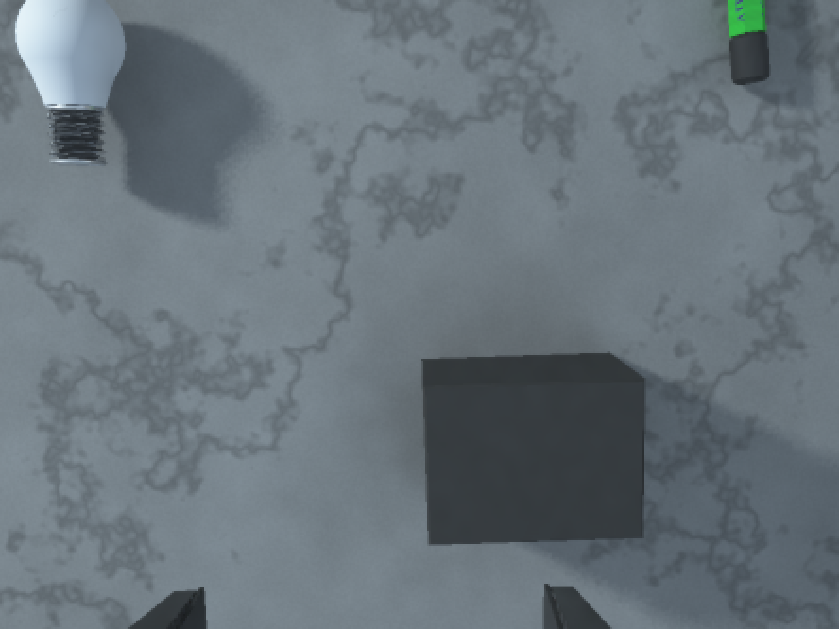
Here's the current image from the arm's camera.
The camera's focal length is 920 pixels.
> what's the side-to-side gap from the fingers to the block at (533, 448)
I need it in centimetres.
right by 3.5 cm
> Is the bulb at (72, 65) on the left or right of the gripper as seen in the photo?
left
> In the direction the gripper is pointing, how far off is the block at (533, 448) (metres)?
about 0.056 m
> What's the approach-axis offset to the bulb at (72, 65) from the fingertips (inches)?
about 3.0 in
